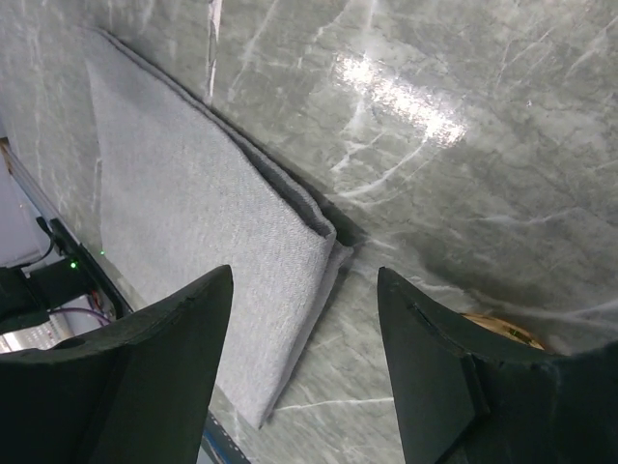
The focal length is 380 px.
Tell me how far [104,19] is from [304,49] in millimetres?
183

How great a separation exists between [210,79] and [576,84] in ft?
0.556

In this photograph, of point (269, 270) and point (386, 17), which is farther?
point (269, 270)

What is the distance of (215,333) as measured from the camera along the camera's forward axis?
0.126 meters

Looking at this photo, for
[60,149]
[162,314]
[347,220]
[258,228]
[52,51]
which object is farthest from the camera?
[60,149]

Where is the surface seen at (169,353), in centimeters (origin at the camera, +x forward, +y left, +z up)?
(8.8, 3.4, -2.9)

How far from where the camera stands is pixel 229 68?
190mm

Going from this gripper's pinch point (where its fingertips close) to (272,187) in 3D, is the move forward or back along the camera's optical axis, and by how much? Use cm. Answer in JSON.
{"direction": "forward", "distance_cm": 4.6}

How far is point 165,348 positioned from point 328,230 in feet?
0.333

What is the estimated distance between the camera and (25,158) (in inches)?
23.01

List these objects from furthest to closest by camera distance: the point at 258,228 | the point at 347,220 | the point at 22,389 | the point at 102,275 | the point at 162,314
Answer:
the point at 102,275, the point at 258,228, the point at 347,220, the point at 162,314, the point at 22,389

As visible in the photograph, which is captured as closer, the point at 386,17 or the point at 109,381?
the point at 109,381

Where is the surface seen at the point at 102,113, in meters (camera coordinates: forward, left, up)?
(0.305, 0.173, 0.094)

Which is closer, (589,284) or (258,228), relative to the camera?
(589,284)

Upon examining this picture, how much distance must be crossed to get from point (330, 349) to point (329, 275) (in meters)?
0.062

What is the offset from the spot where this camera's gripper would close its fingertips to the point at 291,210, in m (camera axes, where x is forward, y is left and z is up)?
(0.037, 0.007, 0.028)

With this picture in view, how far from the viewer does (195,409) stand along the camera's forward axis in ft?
0.347

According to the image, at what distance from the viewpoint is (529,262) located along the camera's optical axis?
5.03 inches

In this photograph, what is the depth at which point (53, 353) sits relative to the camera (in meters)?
0.066

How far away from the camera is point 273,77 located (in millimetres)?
173

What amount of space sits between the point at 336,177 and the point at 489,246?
7.0 centimetres

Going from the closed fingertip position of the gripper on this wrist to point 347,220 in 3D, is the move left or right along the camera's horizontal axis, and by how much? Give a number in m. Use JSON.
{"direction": "right", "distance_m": 0.020}

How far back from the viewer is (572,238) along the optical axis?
116 mm

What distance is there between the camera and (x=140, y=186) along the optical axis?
31.6cm

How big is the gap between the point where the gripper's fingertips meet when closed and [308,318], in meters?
0.068

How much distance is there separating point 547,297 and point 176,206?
246 millimetres

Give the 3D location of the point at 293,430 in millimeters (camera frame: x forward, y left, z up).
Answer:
(309, 19, -164)
